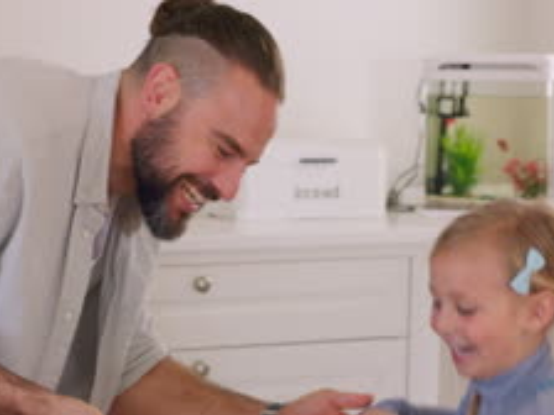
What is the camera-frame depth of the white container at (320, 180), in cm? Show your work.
Edges: (241, 183), (387, 183)
Real span across the line of sight ≈ 29.8 cm
Apparent span = 387 - 241 = 146 px
Focal length ≈ 1570 px
Depth = focal length * real span / apparent span = 1570 * 29.8 / 146 = 320.5 cm
